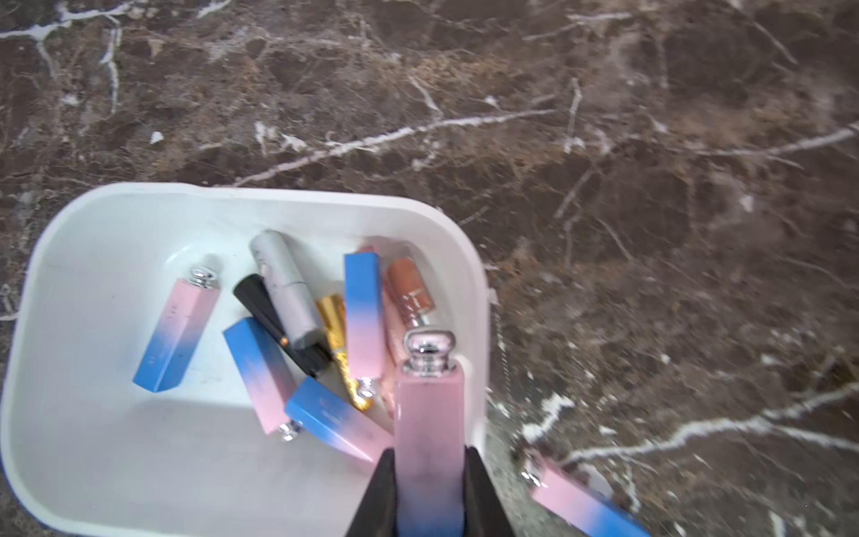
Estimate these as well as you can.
how far away is the storage box seen at column 123, row 461 from the camera in this shot roughly 182 mm
Report the longest visible dimension of the pink-to-blue square lipstick tube seen at column 264, row 370. roughly 78 mm
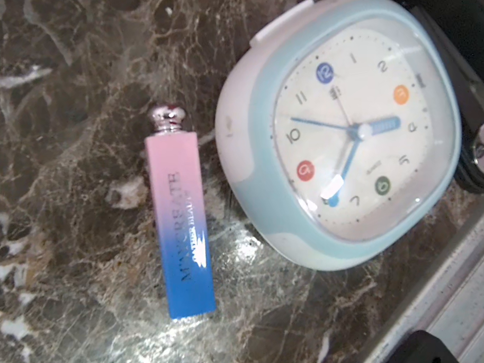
how far away is the clock seen at column 339, row 130 from the camera in this shot roughly 147 mm
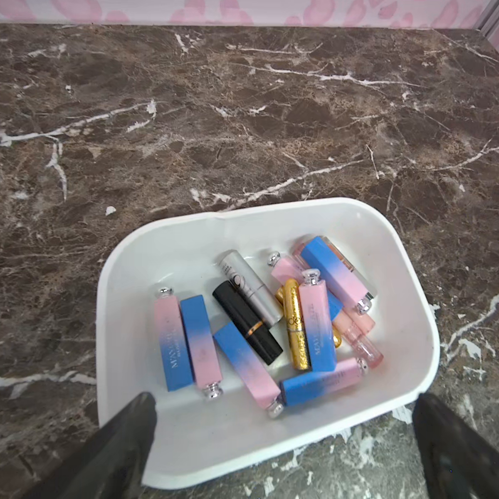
how far away is the pink-to-blue square lipstick tube seen at column 167, row 309 from the camera in this shot roughly 237 mm
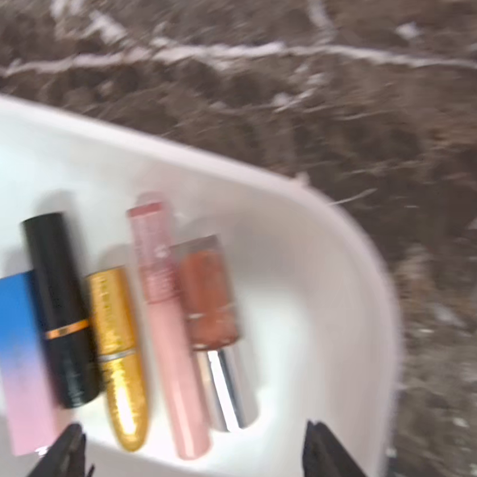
how far away is the gold lipstick seen at column 108, row 287 from the camera in this shot roughly 170 mm
